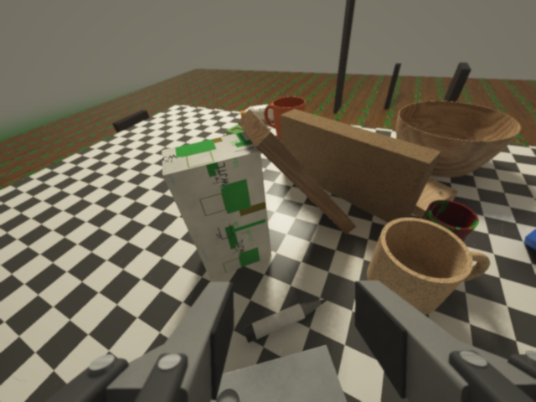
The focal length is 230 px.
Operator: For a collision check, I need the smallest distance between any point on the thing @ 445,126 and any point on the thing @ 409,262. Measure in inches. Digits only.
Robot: 7
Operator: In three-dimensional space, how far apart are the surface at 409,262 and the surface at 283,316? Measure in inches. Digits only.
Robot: 7
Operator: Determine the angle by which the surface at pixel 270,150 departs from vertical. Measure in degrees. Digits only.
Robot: 0
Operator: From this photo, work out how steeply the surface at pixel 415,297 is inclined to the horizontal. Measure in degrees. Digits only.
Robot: 90
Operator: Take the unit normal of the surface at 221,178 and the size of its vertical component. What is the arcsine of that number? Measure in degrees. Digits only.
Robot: 0
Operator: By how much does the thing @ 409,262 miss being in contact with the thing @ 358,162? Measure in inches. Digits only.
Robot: 2
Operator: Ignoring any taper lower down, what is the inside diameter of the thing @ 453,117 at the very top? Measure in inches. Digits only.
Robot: 7
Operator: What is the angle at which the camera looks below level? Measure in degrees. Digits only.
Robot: 41
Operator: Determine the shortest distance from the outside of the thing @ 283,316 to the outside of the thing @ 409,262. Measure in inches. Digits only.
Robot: 2
